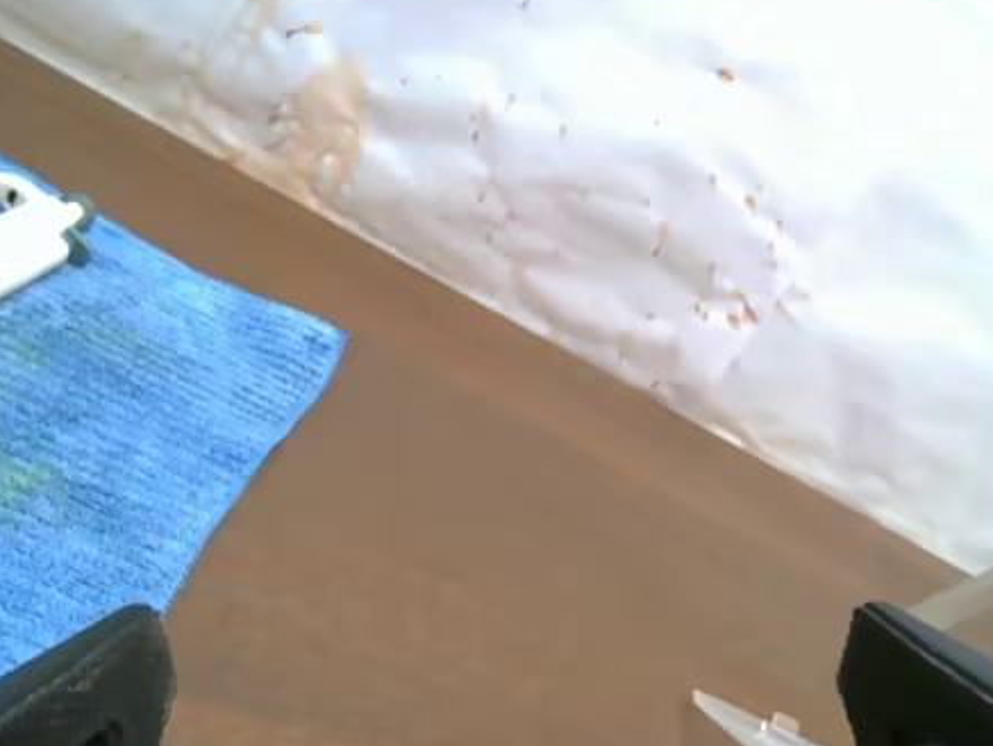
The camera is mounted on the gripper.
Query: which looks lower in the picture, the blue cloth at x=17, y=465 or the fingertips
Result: the fingertips
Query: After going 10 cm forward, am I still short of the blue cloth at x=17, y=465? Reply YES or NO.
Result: YES
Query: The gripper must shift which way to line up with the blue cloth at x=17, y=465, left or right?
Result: left
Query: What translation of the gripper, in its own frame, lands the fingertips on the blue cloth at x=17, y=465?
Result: 18.7 cm to the left; 7.7 cm down; 14.9 cm forward
